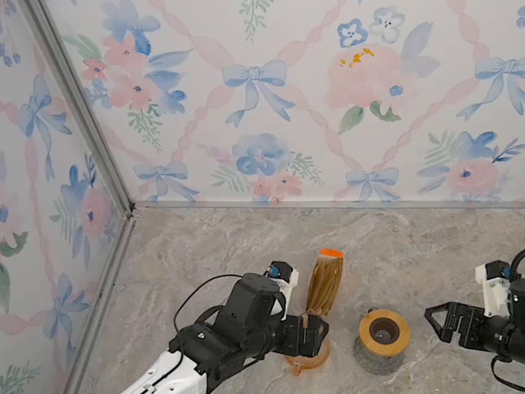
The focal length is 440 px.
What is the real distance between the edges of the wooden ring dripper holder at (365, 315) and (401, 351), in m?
0.10
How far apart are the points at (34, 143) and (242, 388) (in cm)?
64.6
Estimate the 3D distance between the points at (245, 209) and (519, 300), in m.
0.81
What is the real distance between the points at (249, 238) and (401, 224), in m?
0.42
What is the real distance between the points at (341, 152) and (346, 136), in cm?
5.2
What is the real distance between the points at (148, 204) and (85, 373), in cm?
51.1
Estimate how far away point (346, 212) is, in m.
1.24
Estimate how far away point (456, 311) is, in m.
0.70
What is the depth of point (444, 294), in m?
1.06
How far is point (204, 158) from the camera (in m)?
1.16
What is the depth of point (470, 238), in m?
1.18
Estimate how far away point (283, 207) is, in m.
1.27
